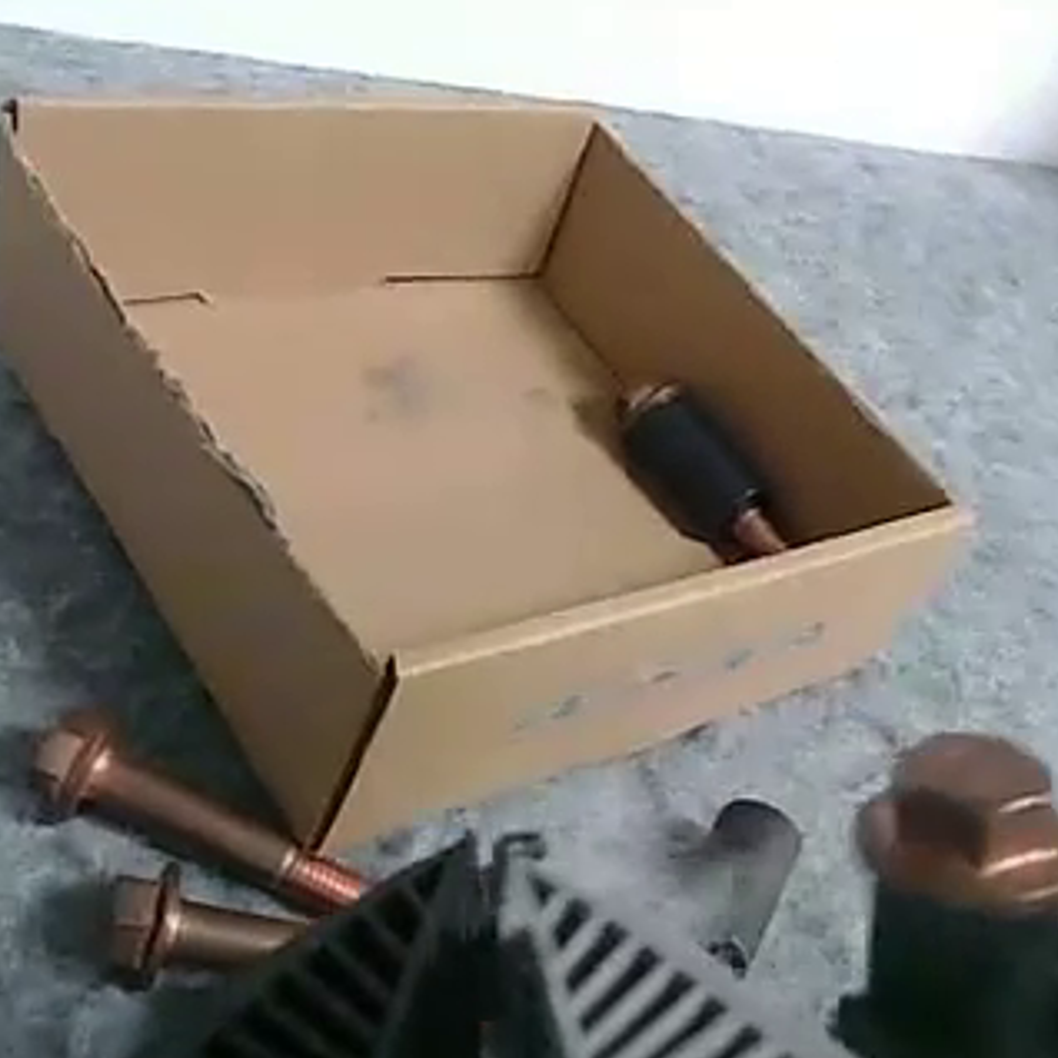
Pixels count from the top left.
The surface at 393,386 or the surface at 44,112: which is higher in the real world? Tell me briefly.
Of the surface at 393,386 and the surface at 44,112, the surface at 44,112 is higher.
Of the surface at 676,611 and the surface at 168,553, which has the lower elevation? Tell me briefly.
The one that's lower is the surface at 168,553.
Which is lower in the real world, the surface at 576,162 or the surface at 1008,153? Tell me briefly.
Of the surface at 576,162 and the surface at 1008,153, the surface at 1008,153 is lower.
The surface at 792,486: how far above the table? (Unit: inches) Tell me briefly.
The surface at 792,486 is 0.8 inches above the table.
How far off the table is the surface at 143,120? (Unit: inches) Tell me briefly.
The surface at 143,120 is 2.0 inches above the table.
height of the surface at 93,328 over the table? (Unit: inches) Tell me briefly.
Relative to the table, the height of the surface at 93,328 is 1.6 inches.
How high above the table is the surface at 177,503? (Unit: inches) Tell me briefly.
Measured up from the table, the surface at 177,503 is at 1.3 inches.
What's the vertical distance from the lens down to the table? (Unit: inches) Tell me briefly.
The camera is 8.8 inches above the table.
